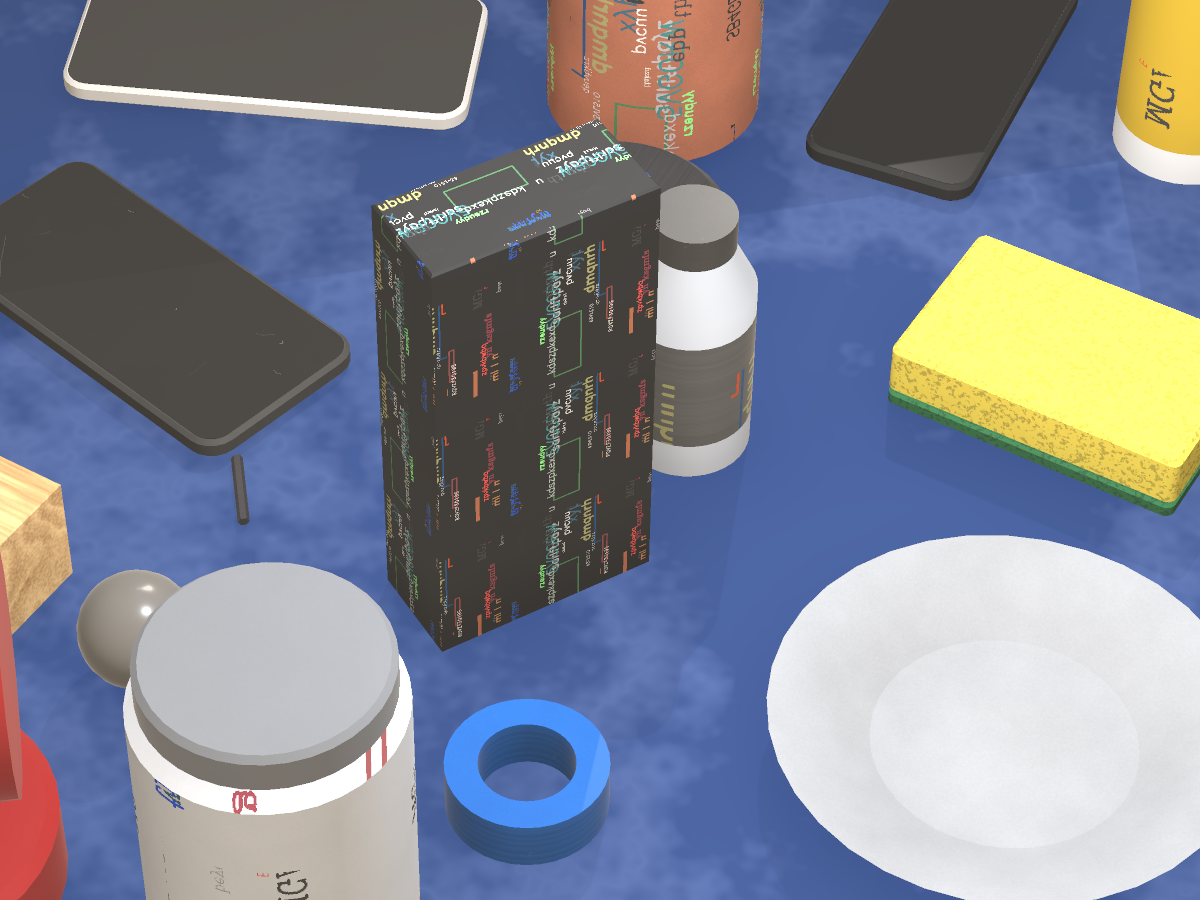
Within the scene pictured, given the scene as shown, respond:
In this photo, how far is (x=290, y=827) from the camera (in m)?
1.038

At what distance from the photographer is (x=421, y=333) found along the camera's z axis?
1133 mm

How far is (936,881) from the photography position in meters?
1.144

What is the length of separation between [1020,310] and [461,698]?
0.257m

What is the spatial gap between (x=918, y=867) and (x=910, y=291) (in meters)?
0.284

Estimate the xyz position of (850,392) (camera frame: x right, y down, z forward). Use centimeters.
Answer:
(9.1, -2.1, 132.2)

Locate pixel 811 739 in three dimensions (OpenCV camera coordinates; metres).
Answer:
(0.069, 0.094, 1.189)

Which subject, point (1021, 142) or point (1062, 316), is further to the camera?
point (1021, 142)

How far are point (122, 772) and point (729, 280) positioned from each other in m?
0.262

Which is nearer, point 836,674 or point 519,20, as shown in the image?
point 836,674

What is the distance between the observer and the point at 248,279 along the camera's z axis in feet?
4.422

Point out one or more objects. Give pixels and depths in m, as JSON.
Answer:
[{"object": "sponge", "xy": [1059, 373], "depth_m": 1.291}]

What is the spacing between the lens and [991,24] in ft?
4.780

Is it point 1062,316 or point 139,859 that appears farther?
point 1062,316

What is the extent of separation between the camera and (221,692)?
1038 mm

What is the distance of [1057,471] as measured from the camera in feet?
4.243

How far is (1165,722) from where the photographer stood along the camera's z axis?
3.948ft

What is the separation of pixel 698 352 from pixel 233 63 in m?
0.284
